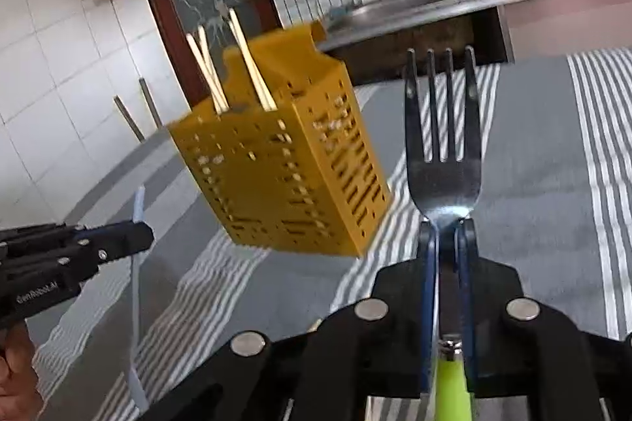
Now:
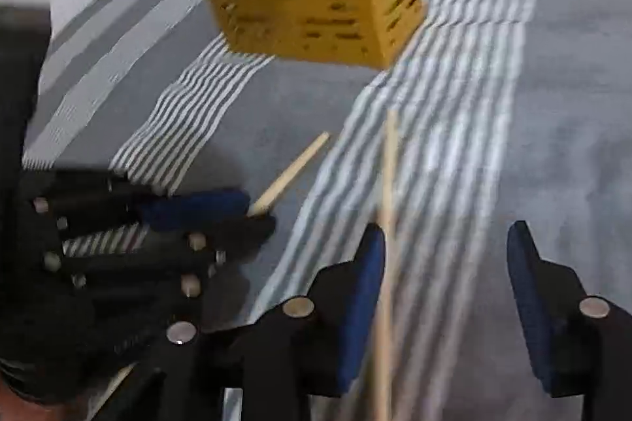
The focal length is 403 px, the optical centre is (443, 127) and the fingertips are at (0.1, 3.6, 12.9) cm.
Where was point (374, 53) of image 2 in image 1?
[347, 246]
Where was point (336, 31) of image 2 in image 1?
[314, 230]
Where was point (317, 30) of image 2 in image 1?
[299, 229]
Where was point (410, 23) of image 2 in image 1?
[377, 211]
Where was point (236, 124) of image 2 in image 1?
[245, 314]
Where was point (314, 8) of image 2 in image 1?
[292, 213]
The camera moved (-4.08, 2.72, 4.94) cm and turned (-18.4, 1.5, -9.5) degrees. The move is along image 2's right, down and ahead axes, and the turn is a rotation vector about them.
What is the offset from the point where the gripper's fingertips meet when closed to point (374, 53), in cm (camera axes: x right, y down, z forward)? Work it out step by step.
Match in image 1: (347, 246)
Lens distortion: too large to triangulate
Depth ≈ 24.1 cm
Right of the camera = (x − centre x) × depth ÷ focal length = (374 − 443) × 24.1 ÷ 403 = -4.1 cm
Down from the camera = (y − centre y) × depth ÷ focal length = (53 − 127) × 24.1 ÷ 403 = -4.4 cm
From the fingertips = (right, down, depth) − fingertips = (-4.1, -4.4, 24.1) − (0.1, 3.6, 12.9) = (-4.2, -8.0, 11.2) cm
Would closing now pinch that exact spot? no
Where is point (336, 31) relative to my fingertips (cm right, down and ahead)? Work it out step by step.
Match in image 1: (314, 230)
Lens distortion: too large to triangulate
Depth ≈ 23.8 cm
Right of the camera ≈ -6.6 cm
Down from the camera ≈ -6.0 cm
From the fingertips = (right, down, depth) − fingertips = (-6.6, -6.0, 23.8) − (0.1, 3.6, 12.9) = (-6.7, -9.6, 10.9) cm
Would closing now pinch that exact spot? no
